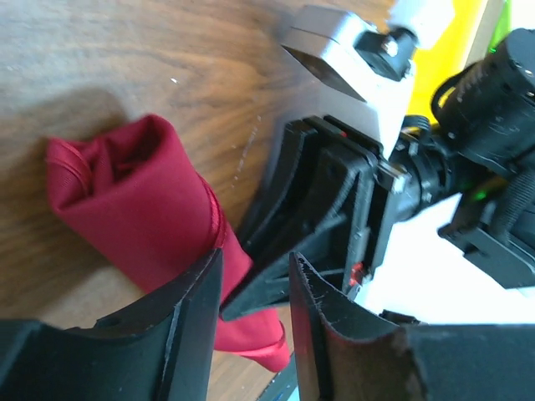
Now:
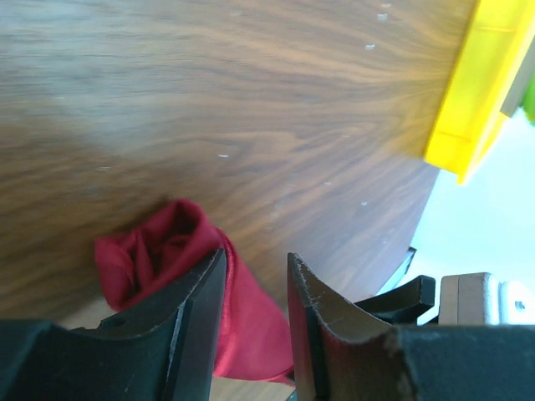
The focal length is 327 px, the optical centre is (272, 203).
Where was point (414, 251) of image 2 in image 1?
hidden
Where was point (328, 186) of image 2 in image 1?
hidden
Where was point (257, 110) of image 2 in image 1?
[210, 30]
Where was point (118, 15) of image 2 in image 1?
out of view
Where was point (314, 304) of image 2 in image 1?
on the gripper
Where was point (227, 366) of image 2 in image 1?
hidden
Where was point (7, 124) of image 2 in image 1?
out of view
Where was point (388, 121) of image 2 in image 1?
hidden
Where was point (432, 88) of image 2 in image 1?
hidden
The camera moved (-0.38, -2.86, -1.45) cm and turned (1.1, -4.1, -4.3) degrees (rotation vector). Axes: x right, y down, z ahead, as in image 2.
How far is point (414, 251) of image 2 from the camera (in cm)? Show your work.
In image 1: hidden, so can't triangulate
Depth: about 77.8 cm
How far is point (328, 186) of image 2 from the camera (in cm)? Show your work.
In image 1: hidden, so can't triangulate
Depth: about 25.4 cm
